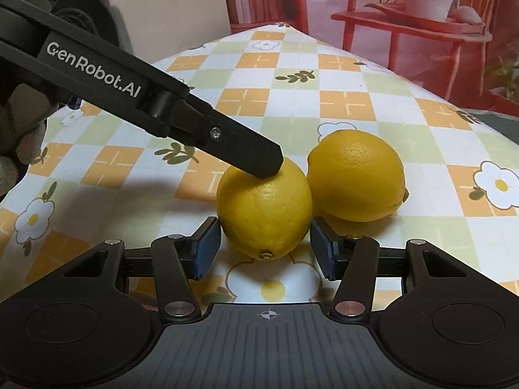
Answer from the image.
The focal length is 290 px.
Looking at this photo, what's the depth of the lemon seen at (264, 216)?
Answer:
Roughly 125 millimetres.
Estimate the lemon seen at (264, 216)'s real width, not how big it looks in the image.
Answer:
About 45 millimetres, judging by the image.
